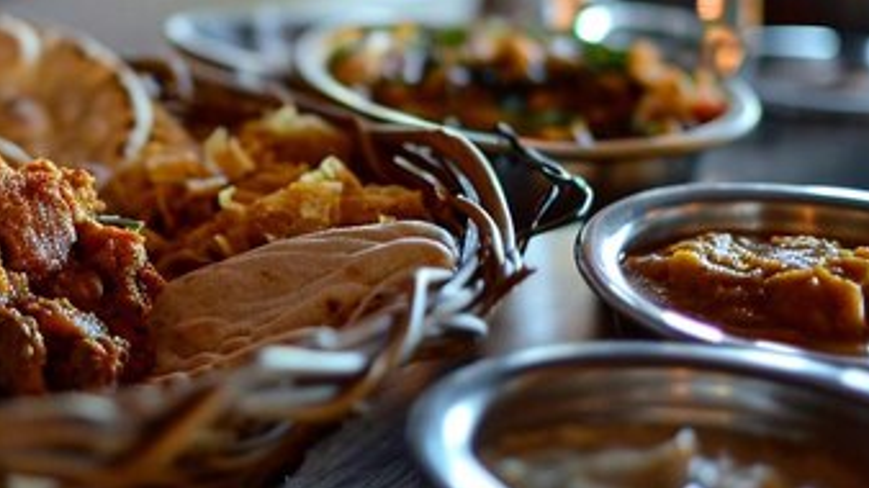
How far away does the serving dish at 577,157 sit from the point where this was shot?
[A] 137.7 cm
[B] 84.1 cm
B

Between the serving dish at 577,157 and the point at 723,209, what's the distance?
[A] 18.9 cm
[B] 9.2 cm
B

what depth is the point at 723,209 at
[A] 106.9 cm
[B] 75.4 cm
B

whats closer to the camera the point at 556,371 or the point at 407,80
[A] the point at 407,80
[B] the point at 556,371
B

